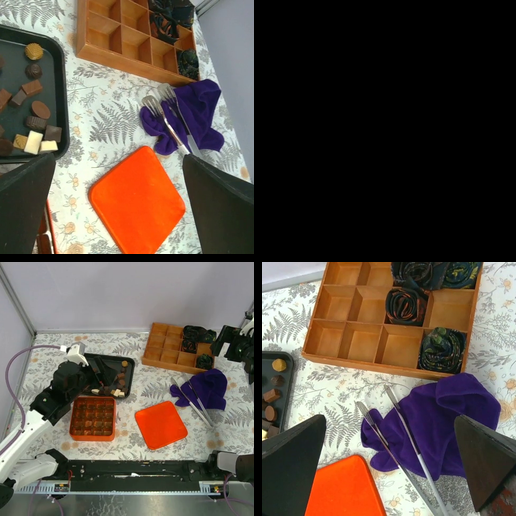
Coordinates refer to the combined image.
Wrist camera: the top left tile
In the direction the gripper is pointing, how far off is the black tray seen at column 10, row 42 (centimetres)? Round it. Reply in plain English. Counting only the direction the gripper points, the black tray seen at column 10, row 42 is ahead of the jaw tips by 31 centimetres.
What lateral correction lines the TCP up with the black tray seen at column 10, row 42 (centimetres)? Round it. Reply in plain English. The lateral shift required before the jaws line up with the black tray seen at column 10, row 42 is 20 centimetres left.
